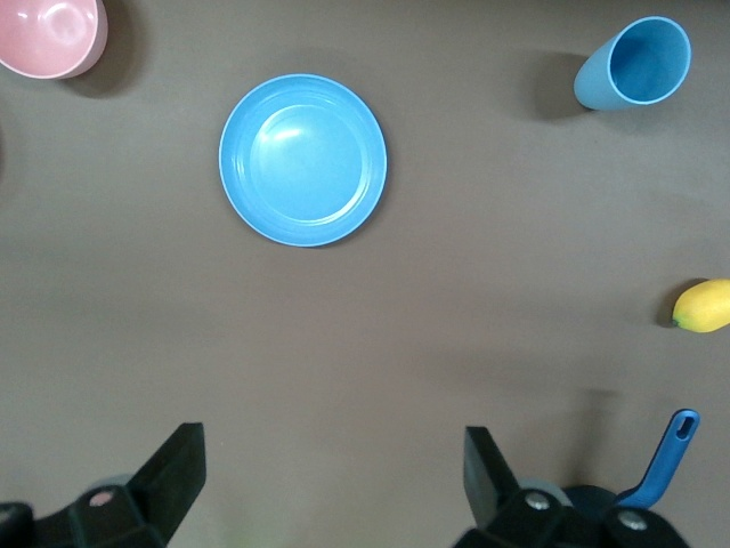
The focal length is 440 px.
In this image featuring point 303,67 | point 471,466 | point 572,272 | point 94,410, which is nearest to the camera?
point 471,466

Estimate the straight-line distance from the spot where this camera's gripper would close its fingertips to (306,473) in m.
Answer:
0.522

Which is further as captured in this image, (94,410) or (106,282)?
(94,410)

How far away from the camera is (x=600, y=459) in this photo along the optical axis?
617 millimetres

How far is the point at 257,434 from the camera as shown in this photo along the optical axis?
619 mm

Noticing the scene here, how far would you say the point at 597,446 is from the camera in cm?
61.3

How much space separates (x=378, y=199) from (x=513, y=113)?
19.3cm

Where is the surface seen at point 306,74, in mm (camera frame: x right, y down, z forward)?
(-71, -231, 506)

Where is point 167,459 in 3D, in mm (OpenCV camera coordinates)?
(-57, 52, 124)

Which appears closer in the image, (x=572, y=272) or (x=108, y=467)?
(x=572, y=272)

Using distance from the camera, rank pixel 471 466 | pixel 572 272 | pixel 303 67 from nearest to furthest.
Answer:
pixel 471 466 < pixel 303 67 < pixel 572 272

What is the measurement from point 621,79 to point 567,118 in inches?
2.64

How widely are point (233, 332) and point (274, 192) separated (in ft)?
0.640

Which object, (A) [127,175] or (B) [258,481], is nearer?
(A) [127,175]

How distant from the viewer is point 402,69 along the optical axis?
20.52 inches

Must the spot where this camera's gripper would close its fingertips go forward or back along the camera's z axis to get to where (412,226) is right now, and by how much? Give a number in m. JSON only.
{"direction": "forward", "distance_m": 0.393}

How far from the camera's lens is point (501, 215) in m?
0.552

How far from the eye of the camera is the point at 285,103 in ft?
1.718

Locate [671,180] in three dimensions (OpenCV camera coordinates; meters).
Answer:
(0.375, -0.117, 0.540)

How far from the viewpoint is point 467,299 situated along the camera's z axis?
0.574 metres

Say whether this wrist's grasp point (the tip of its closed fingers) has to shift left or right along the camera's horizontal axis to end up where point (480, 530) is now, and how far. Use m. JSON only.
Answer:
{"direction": "right", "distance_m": 0.033}

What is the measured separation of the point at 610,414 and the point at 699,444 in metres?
0.135

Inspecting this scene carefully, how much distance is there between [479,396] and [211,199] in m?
0.439

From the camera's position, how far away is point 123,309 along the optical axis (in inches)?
23.05

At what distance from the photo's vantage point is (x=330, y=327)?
1.919 feet

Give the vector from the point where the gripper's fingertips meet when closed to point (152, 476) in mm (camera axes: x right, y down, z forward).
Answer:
(-46, -7, -48)

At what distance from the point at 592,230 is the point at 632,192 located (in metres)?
0.065
